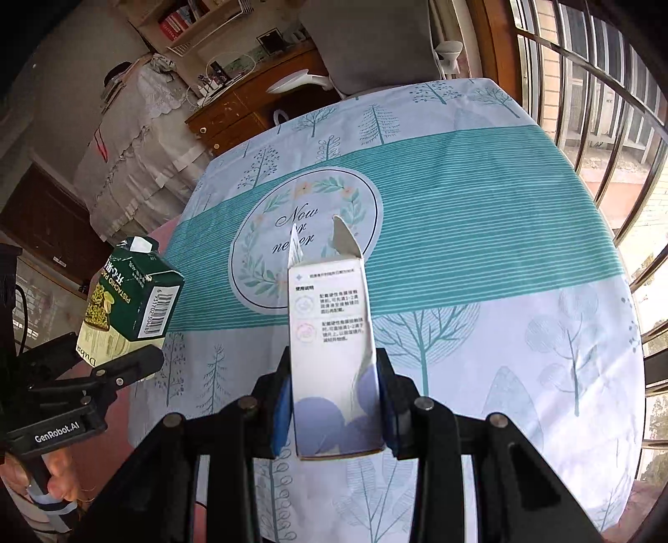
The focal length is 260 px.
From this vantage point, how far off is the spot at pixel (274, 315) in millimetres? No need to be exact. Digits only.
244

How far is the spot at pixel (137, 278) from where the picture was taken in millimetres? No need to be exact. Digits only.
119

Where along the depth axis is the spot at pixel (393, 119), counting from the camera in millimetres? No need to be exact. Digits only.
315

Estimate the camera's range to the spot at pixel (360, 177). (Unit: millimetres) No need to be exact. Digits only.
279

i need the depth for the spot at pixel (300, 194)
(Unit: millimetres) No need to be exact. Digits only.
310

